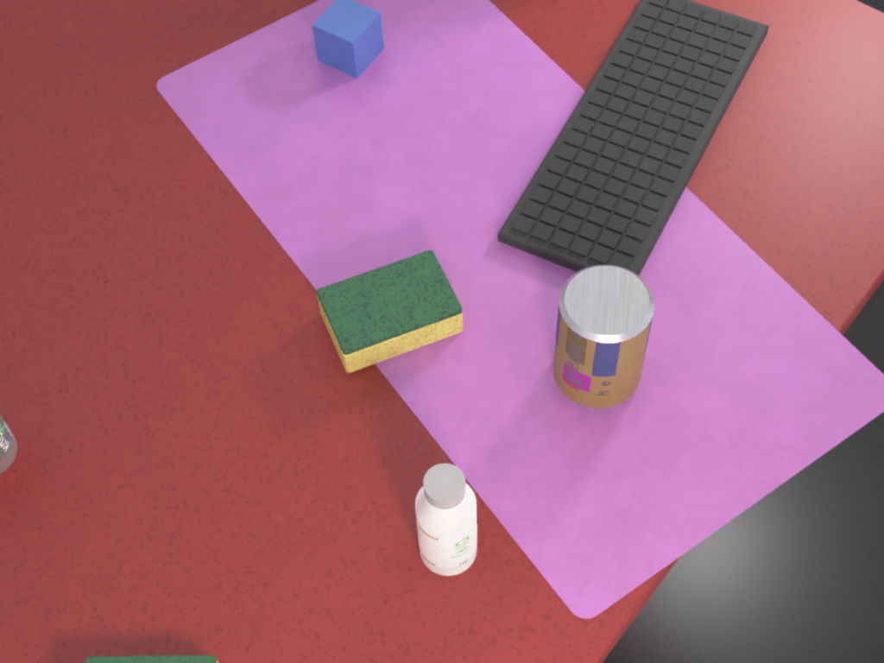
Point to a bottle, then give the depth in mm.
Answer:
(446,520), 910 mm

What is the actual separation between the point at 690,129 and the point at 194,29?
521 mm

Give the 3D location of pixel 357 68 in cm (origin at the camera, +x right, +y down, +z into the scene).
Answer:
(-8.4, -26.2, 126.6)

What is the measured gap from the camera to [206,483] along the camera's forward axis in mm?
1033

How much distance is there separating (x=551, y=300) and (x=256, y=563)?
1.126 ft

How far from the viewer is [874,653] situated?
1.749 m

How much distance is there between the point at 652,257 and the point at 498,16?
1.111 ft

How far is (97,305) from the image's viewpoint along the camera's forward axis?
1.133 m

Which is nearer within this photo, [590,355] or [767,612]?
[590,355]

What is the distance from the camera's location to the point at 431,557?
3.160 feet

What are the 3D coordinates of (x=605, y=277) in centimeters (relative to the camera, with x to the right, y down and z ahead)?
(12.9, -4.2, 99.9)

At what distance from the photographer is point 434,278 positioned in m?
1.094

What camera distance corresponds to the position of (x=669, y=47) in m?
1.262

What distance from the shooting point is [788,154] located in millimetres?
1205

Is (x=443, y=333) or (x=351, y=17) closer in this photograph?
(x=443, y=333)

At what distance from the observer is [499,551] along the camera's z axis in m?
0.994

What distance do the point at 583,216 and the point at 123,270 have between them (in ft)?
1.376

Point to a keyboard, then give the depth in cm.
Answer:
[634, 137], 119.9 cm

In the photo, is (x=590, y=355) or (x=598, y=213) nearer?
(x=590, y=355)
